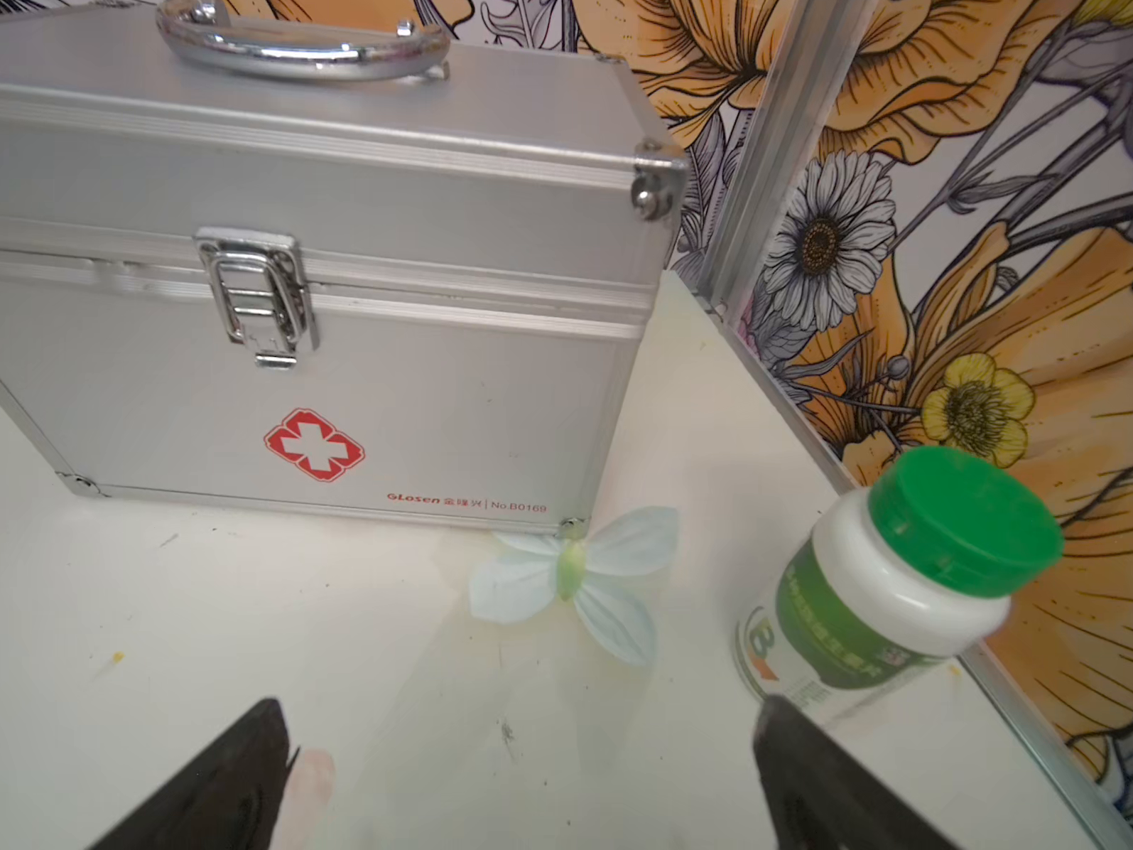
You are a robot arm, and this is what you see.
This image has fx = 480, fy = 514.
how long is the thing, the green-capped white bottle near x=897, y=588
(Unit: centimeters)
I'd put the green-capped white bottle near x=897, y=588 at 11.1 centimeters.

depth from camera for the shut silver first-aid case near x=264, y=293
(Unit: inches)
That's 6.1 inches.

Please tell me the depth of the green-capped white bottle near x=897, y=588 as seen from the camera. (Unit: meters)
0.137 meters.

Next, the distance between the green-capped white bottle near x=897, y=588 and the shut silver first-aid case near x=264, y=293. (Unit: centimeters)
It comes to 20.9 centimeters.

